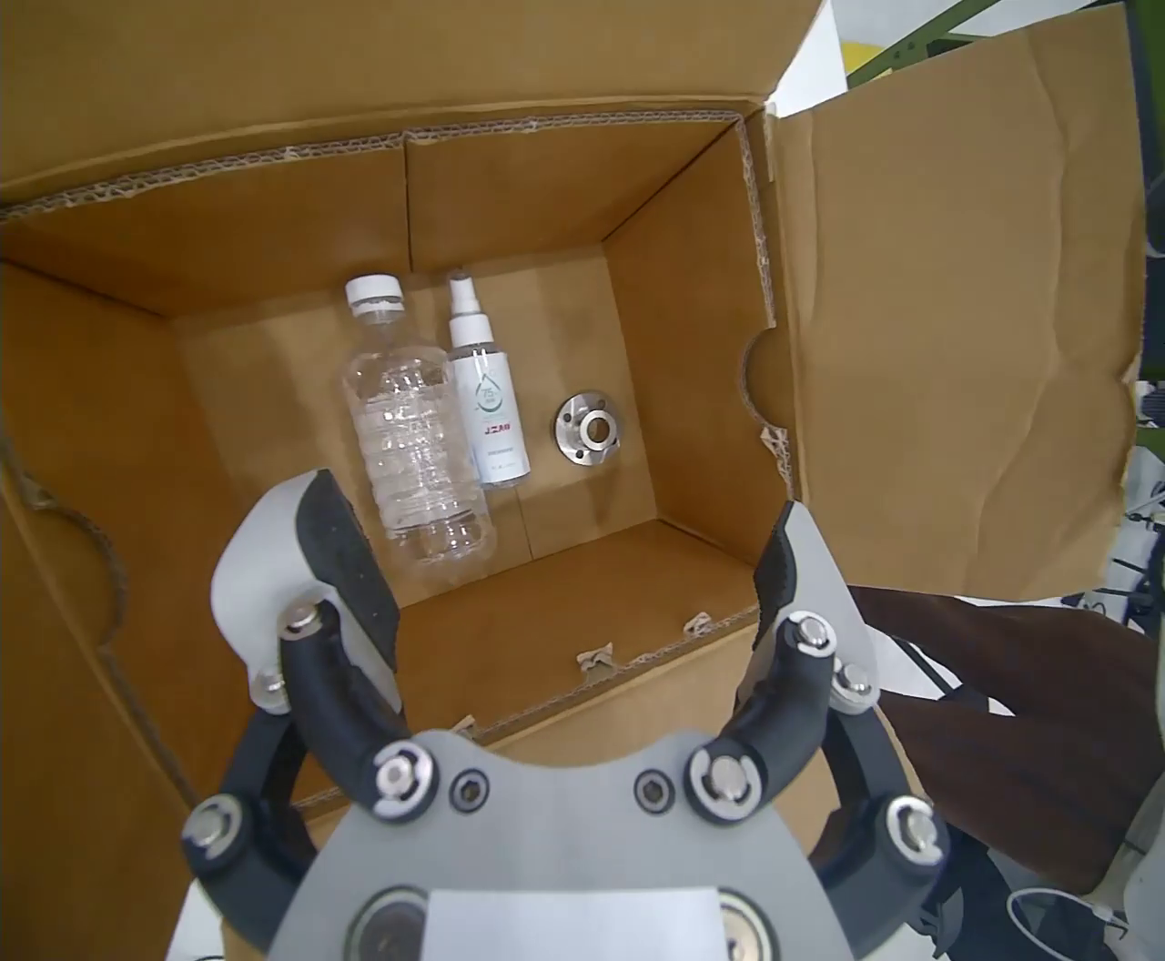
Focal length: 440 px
which one is shorter in length in real life, the round metal flange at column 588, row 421 or the bottle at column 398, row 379? -> the round metal flange
Going by the photo, to move the bottle to where the round metal flange is, would you go right or left? -> right
